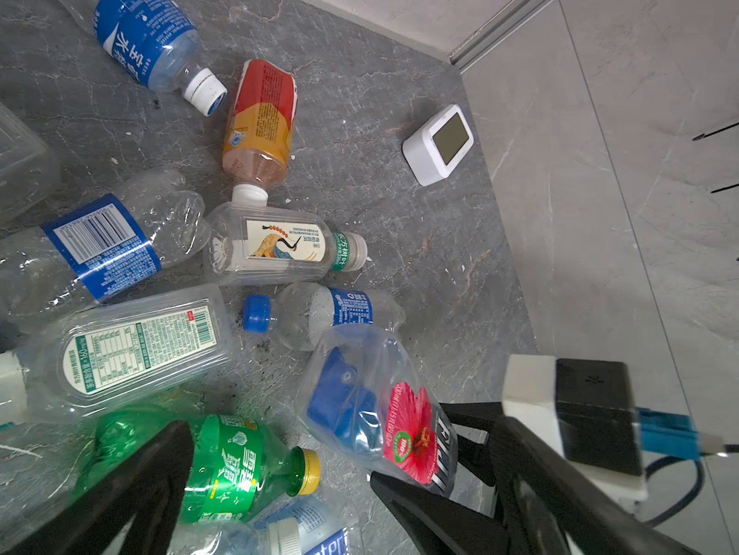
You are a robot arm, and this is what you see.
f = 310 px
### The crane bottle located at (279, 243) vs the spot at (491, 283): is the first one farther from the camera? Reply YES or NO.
NO

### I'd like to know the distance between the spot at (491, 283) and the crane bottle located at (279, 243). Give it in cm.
It comes to 45.0 cm.

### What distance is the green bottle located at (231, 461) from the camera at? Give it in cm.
The green bottle located at (231, 461) sits about 20.0 cm away.

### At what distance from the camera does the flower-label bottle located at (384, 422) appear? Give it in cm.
15.5 cm from the camera.

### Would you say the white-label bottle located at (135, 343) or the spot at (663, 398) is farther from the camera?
The spot at (663, 398) is farther.

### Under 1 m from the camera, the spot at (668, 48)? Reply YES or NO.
YES

